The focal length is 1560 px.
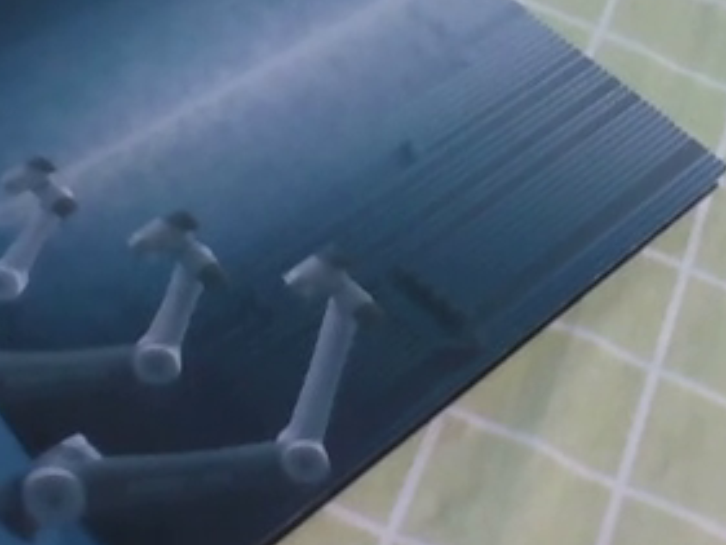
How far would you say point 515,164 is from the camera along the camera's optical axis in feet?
1.45

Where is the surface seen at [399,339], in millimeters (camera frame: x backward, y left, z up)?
(-391, -9, -17)

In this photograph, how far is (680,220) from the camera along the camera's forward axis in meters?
0.45

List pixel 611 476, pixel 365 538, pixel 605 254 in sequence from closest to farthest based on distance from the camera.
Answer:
pixel 365 538
pixel 611 476
pixel 605 254

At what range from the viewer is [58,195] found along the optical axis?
0.39 m

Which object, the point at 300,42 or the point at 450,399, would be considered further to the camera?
the point at 300,42

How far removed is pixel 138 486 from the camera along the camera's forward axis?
0.35 meters

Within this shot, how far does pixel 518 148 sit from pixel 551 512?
11.8cm

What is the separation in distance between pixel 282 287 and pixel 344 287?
16mm

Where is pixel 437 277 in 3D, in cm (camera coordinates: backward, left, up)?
(-40.6, -1.9, -0.1)

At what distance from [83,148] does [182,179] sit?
2.6cm

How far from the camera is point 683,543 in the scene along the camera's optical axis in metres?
0.38

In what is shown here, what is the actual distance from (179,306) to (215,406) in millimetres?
29

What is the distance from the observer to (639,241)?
43.6 cm

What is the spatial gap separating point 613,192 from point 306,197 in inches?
3.64

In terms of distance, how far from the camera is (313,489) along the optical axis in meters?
0.36

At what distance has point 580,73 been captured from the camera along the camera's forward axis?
473 mm

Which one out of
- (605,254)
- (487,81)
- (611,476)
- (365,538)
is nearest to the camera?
(365,538)

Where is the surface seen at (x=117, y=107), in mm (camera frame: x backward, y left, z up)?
(-413, 64, 44)

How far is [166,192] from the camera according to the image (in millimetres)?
400

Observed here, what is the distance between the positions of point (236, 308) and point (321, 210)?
4.2 cm

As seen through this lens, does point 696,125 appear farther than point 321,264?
Yes

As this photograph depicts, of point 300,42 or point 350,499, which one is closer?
point 350,499
